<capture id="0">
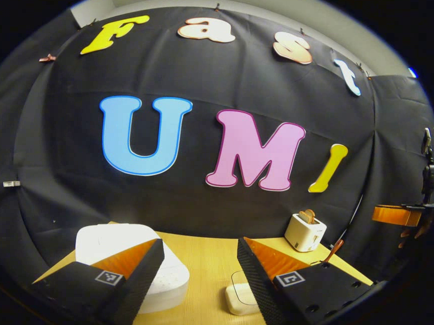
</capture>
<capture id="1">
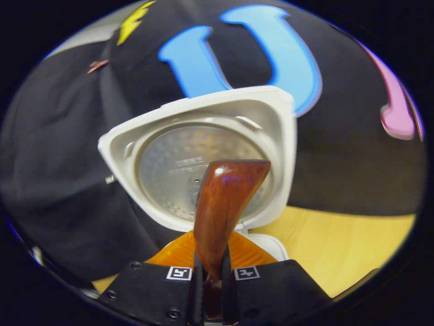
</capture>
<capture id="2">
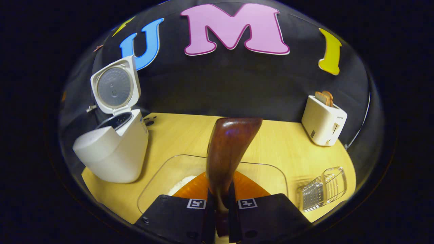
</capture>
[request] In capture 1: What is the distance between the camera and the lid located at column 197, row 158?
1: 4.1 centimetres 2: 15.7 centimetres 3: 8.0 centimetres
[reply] 2
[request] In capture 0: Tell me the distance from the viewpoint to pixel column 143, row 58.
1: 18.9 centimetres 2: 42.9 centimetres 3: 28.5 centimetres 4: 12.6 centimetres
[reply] 2
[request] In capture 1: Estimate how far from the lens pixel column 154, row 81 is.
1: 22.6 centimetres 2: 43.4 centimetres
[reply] 1
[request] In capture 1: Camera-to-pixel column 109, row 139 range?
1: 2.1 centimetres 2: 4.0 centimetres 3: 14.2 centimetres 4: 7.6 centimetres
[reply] 3
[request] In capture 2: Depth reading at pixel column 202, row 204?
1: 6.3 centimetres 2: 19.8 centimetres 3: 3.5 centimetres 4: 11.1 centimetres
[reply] 1
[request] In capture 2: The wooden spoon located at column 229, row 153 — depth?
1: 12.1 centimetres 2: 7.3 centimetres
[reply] 2
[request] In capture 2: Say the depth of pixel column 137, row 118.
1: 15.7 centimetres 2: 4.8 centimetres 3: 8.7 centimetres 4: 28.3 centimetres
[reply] 4
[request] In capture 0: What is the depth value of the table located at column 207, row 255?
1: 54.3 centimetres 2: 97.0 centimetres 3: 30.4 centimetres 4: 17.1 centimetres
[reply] 1
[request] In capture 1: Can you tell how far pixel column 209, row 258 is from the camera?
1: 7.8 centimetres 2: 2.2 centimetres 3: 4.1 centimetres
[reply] 1
